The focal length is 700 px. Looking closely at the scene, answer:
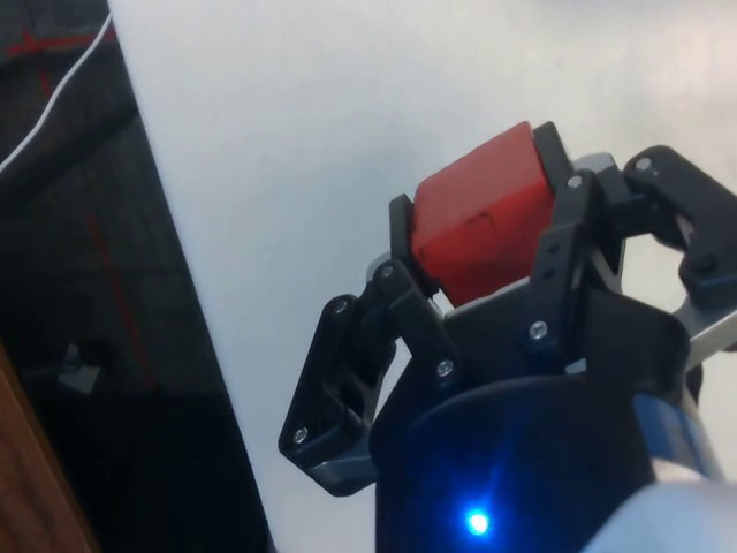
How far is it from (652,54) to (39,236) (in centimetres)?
133.6

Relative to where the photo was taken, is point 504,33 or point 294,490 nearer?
point 504,33

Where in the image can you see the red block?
(481,211)

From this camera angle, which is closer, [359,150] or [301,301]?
[359,150]

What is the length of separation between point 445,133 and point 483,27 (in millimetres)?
58

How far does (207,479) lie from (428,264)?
1328 mm

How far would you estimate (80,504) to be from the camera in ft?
2.229

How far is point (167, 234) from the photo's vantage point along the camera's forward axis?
137.4 cm

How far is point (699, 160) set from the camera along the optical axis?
0.375 meters

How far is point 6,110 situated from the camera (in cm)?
126.0

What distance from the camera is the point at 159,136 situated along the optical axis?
41.0cm

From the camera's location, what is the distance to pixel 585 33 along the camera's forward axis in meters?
0.349

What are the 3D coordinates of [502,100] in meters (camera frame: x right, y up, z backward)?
(0.070, 0.099, -0.371)

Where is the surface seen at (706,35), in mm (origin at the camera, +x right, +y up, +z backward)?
(162, 123, -342)

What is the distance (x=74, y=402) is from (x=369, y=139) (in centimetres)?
149.5

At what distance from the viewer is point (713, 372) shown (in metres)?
0.449

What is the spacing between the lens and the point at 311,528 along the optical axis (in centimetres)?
58.2

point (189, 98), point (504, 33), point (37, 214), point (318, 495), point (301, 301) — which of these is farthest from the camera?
point (37, 214)
